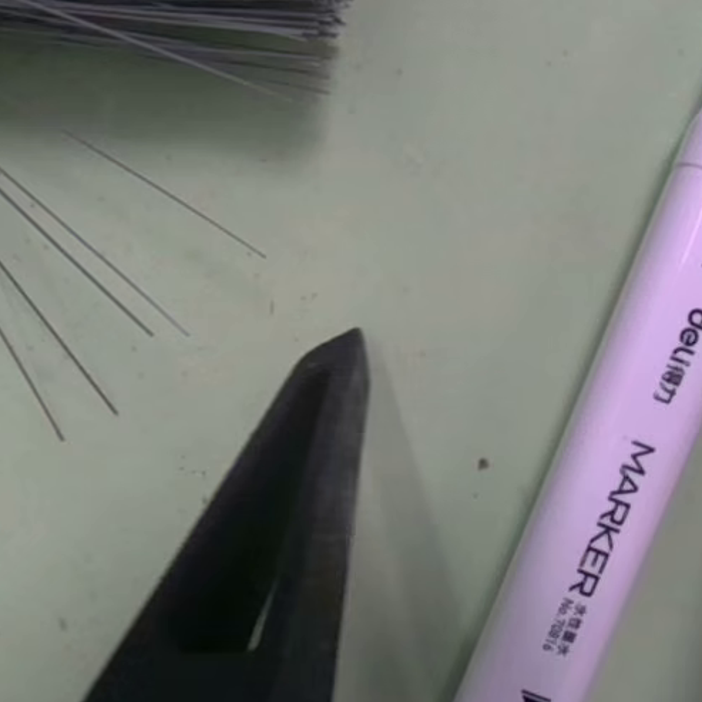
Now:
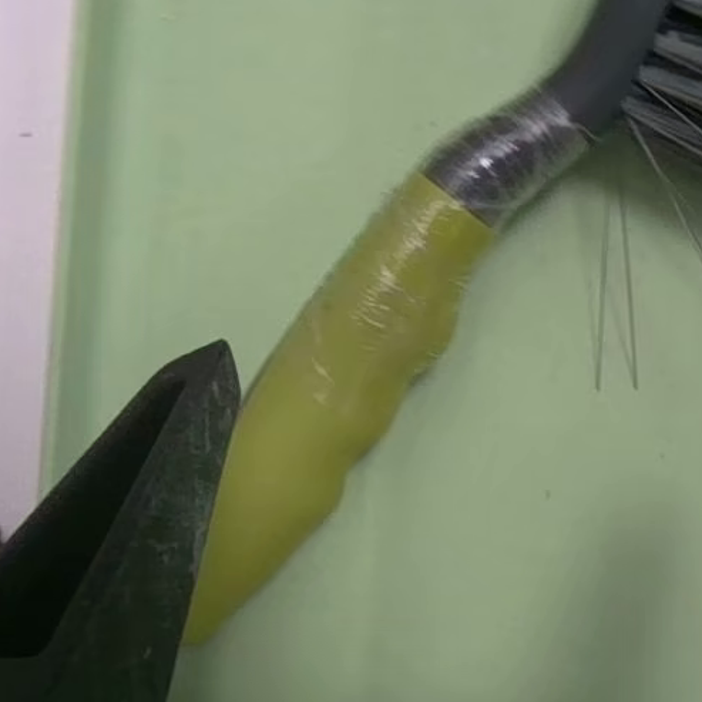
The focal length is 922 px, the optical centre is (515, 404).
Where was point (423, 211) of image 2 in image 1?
out of view
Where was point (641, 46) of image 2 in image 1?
out of view
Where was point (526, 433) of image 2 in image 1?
out of view
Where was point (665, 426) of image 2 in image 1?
[187, 455]
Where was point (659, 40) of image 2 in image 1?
out of view
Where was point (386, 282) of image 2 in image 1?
out of view
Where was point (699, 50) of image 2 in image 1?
out of view
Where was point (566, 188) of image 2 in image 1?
out of view
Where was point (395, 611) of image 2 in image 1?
out of view
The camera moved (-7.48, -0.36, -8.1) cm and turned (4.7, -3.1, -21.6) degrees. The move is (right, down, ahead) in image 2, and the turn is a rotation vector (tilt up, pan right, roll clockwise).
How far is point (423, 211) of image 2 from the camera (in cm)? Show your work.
Match in image 1: out of view, so can't triangulate
Depth ≈ 18.0 cm
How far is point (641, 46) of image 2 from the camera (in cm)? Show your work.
Match in image 1: out of view, so can't triangulate
Depth ≈ 17.4 cm
